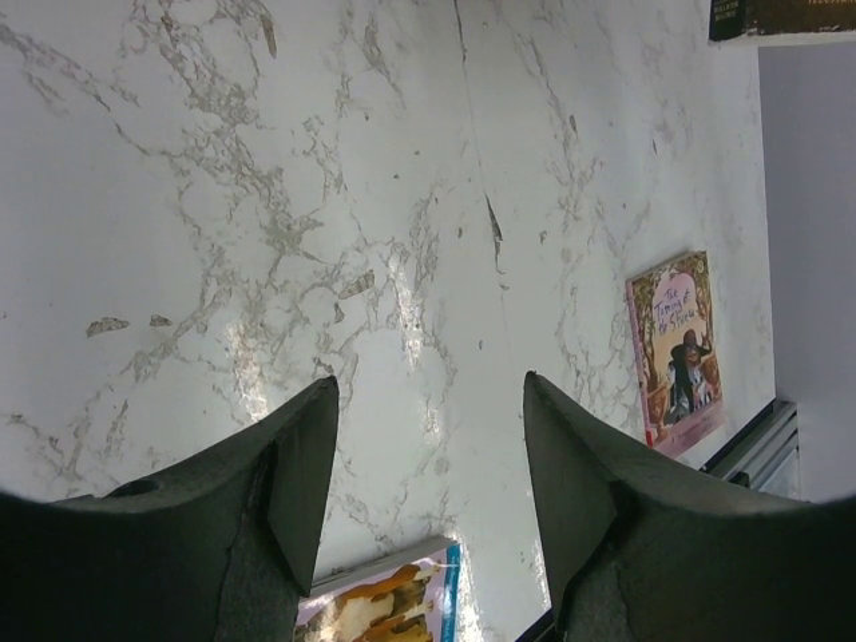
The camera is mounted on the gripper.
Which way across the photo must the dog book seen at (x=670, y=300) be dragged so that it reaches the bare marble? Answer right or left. left
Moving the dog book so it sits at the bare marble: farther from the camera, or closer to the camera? closer
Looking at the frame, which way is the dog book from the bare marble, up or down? down
